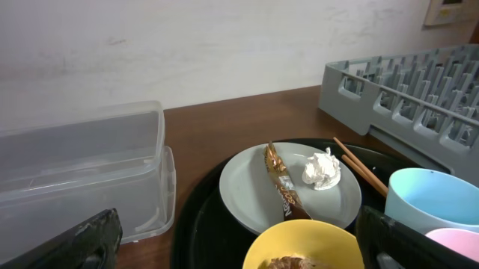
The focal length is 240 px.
Between the brown-gold wrapper seen at <293, 209> and the chopstick seen at <352, 160>, what's the distance? (in m)
Answer: 0.159
How wide does the hand have to open to take the white tissue? (in m)
Answer: 0.056
When you look at this picture and think about how far things are from the camera, which would you say is nearer, the brown-gold wrapper or the white tissue?
Answer: brown-gold wrapper
Is the chopstick seen at <352, 160> nearer the camera than the yellow bowl, or is it the reverse?
Answer: yellow bowl
What's the camera depth reading for the blue cup? (in m)
Answer: 0.244
